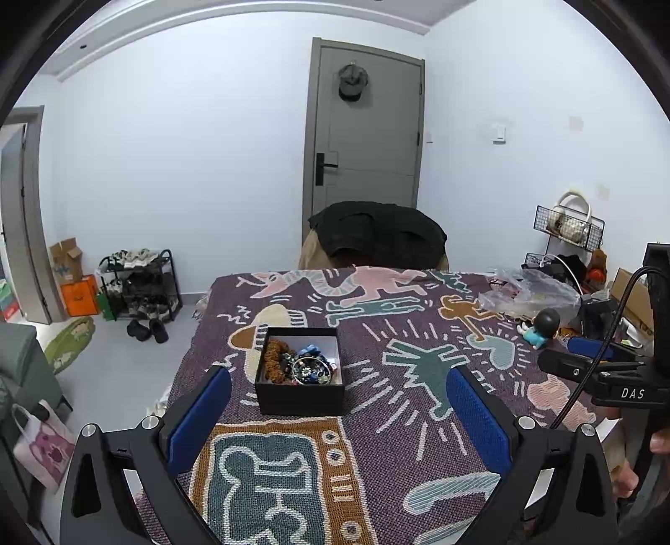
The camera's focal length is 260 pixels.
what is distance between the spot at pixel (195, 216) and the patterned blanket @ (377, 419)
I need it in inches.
Around 70.8 inches, point to point.
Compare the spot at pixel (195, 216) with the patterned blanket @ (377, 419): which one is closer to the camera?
The patterned blanket @ (377, 419), by the look of it.
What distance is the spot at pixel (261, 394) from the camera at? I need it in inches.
10.6 inches.
